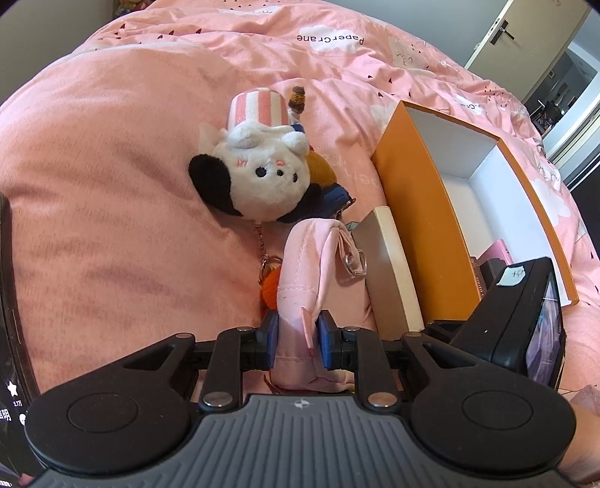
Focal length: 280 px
Operator: From the point at column 137, row 263, how far is the orange box near column 420, row 210 in centimeters? Use a full sentence.
Robot: Measured point to point, the point at column 137, row 263 and the orange box near column 420, row 210 are 26.7 centimetres apart.
Operator: Identify the one closer to the camera: the point at column 206, row 222 or the point at column 113, row 284. Use a full sentence.
Robot: Measured from the camera, the closer of the point at column 206, row 222 and the point at column 113, row 284 is the point at column 113, row 284.
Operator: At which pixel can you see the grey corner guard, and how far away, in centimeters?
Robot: I can't answer that: there isn't a grey corner guard in the photo.
Operator: Range to the point at column 421, row 51 in centimeters? Use a full sentence.
Robot: The z-distance from the camera to the point at column 421, row 51 is 77.3 centimetres.
